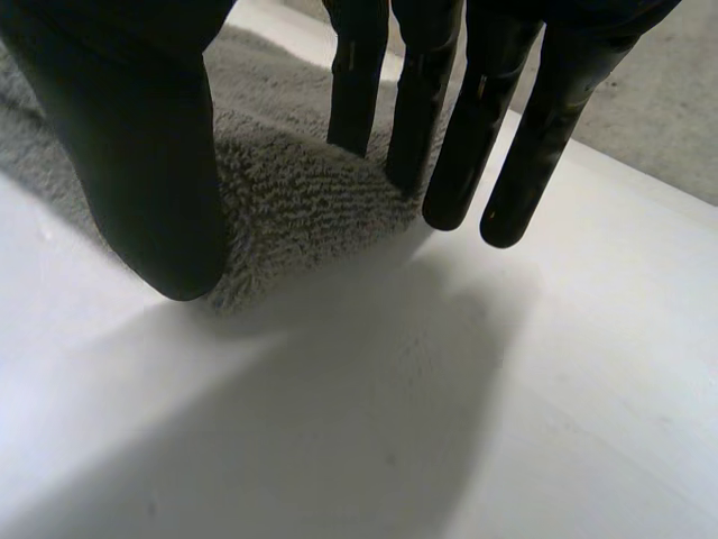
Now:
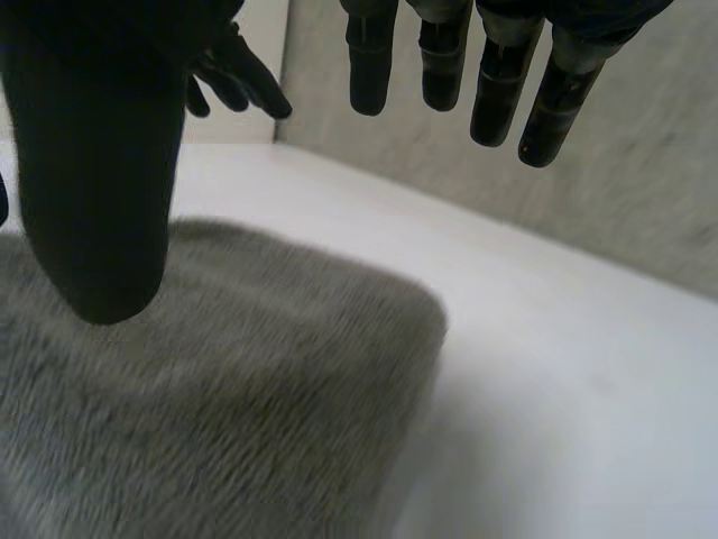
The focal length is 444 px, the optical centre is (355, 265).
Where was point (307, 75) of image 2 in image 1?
out of view
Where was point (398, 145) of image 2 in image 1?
out of view
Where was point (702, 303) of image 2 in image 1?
[598, 155]
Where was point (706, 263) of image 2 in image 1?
[608, 118]
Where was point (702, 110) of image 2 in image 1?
out of view
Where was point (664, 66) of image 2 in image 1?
out of view
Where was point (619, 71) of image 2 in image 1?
out of view
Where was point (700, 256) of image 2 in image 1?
[605, 111]
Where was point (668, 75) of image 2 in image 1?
out of view
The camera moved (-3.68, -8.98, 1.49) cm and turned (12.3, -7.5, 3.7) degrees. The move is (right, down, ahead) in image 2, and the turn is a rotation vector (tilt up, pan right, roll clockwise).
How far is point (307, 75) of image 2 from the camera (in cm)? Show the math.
Match in image 1: out of view, so can't triangulate
Depth ≈ 88.9 cm
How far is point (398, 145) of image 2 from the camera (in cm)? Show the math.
Match in image 1: out of view, so can't triangulate
Depth ≈ 78.2 cm
